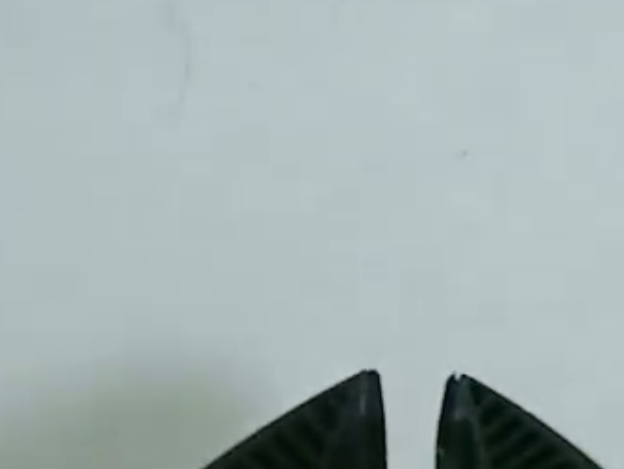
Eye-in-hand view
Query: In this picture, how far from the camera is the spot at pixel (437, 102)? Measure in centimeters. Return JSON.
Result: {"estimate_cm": 17.3}
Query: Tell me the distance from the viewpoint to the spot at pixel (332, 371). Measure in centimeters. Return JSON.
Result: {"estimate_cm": 17.1}
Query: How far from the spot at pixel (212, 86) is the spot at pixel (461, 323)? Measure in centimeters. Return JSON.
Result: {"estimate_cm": 6.9}
